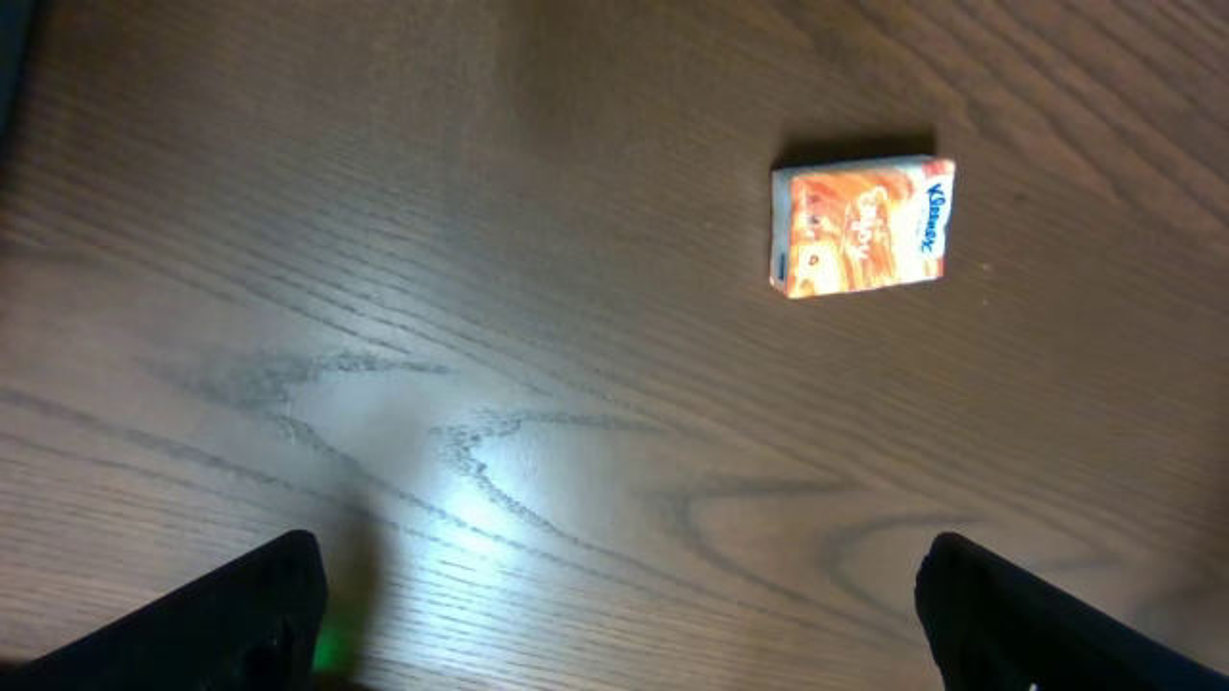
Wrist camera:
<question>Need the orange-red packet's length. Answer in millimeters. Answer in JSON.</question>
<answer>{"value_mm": 75}</answer>
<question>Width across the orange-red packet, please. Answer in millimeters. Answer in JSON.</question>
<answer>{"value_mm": 53}</answer>
